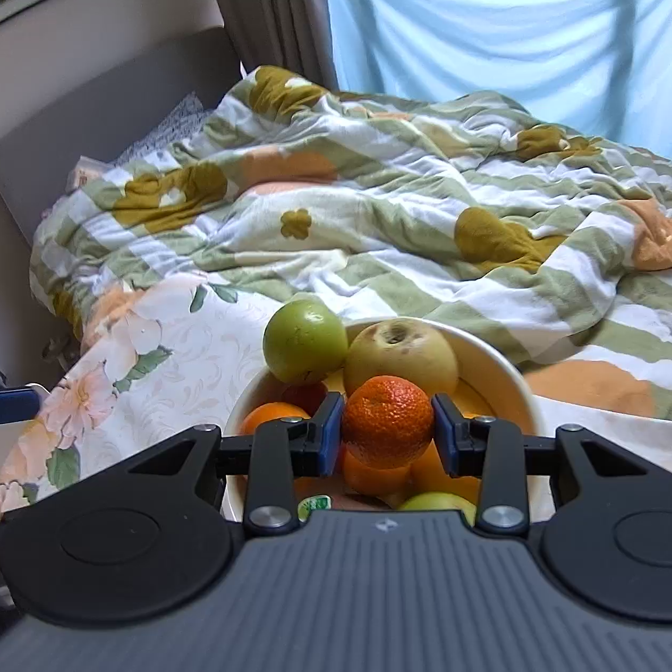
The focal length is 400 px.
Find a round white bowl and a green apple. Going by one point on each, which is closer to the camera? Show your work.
Round white bowl: at (484, 368), depth: about 25.1 cm
Green apple: at (304, 337), depth: about 22.7 cm
Comparison: 22.7 < 25.1
Answer: green apple
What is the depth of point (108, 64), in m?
0.91
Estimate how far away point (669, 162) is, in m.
0.81
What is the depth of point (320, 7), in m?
1.06
